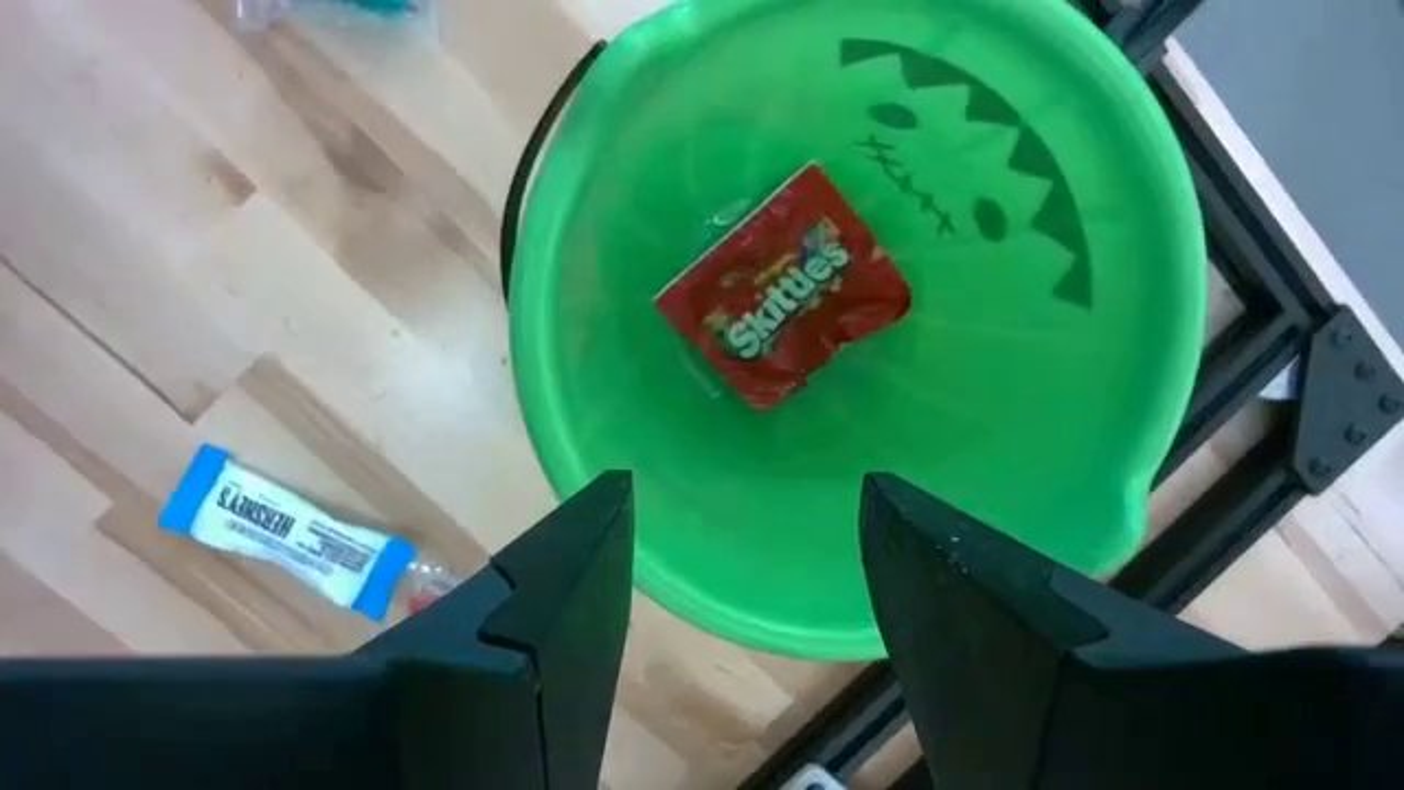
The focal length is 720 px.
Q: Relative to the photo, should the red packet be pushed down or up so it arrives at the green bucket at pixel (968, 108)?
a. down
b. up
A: b. up
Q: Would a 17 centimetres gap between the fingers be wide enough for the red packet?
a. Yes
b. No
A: a. Yes
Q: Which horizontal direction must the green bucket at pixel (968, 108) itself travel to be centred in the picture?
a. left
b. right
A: a. left
